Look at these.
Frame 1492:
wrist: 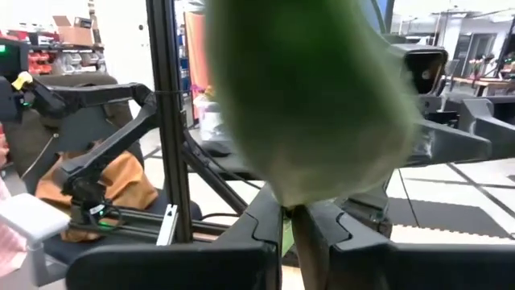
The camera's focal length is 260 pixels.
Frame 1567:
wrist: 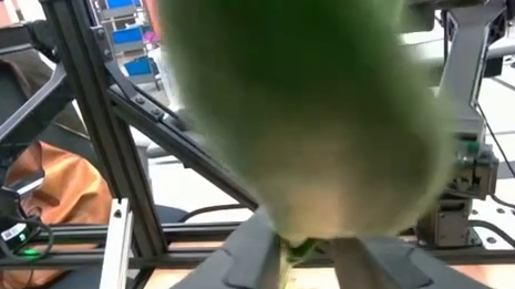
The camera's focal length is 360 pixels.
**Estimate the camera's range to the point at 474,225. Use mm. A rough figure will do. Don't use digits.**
Three hundred sixty-three millimetres.

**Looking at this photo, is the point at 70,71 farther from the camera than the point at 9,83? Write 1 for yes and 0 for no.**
0

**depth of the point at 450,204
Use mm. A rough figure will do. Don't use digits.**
Three hundred seventy-one millimetres.

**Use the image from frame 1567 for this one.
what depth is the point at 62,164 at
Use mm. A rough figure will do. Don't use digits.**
One thousand eighty-five millimetres.

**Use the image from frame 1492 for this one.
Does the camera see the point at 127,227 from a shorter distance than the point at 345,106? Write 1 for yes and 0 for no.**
0

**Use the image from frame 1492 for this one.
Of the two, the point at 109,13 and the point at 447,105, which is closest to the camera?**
The point at 447,105.

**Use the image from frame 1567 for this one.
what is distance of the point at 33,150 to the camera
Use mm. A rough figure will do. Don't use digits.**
One thousand sixty-nine millimetres.

